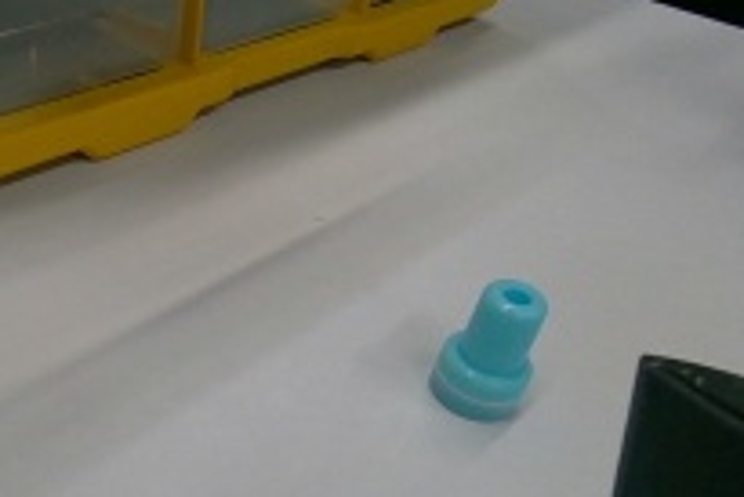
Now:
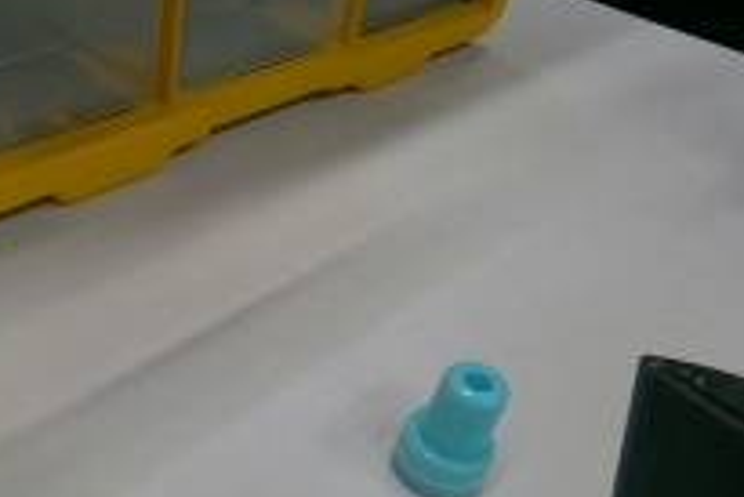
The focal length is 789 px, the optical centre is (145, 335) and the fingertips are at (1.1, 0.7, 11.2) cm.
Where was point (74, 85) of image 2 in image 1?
[98, 49]
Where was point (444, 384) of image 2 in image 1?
[484, 300]
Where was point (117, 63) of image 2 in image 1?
[141, 27]
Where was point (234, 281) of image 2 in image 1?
[263, 228]
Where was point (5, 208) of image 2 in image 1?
[40, 161]
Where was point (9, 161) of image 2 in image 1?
[42, 115]
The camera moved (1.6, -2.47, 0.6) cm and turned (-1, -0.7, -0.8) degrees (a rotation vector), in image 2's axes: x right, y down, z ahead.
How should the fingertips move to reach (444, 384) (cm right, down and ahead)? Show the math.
Match in image 1: (484, 300)
Lens distortion: small
With the camera's turn undone = (484, 300) rotated by (1, 0.7, 0.8) degrees = (496, 291)
Disparity in y = 291 - 384 = -93 px
Pixels from centre = 291 - 335 = -44 px
Depth = (focal length * move down - pixels from centre * move ahead) / disparity = (789 * (-2.47) - (-44) * 0.6) / (-93) = (-1948.83 - (-26.4)) / (-93) = -1922.43 / (-93) = 20.7 cm
Right of the camera = (x - centre x) * depth / focal length = (444 - 145) * 20.7 / 789 = 7.8 cm
Down from the camera = (y - centre y) * depth / focal length = (384 - 335) * 20.7 / 789 = 1.3 cm
From the fingertips = (right, down, depth) - fingertips = (7.8, 1.3, 20.7) - (1.1, 0.7, 11.2) = (6.7, 0.6, 9.5) cm
Would the fingertips close on that exact spot? no
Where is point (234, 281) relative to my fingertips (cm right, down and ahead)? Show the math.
Match in image 1: (263, 228)
Lens distortion: small
With the camera's turn undone = (263, 228) rotated by (1, 0.7, 0.8) degrees = (275, 215)
Disparity in y = 215 - 281 = -66 px
Pixels from centre = 215 - 335 = -120 px
Depth = (focal length * move down - pixels from centre * move ahead) / disparity = (789 * (-2.47) - (-120) * 0.6) / (-66) = (-1948.83 - (-72)) / (-66) = -1876.83 / (-66) = 28.4 cm
Right of the camera = (x - centre x) * depth / focal length = (234 - 145) * 28.4 / 789 = 3.2 cm
Down from the camera = (y - centre y) * depth / focal length = (281 - 335) * 28.4 / 789 = -1.9 cm
From the fingertips = (right, down, depth) - fingertips = (3.2, -1.9, 28.4) - (1.1, 0.7, 11.2) = (2.1, -2.6, 17.2) cm
Would the fingertips close on that exact spot? no
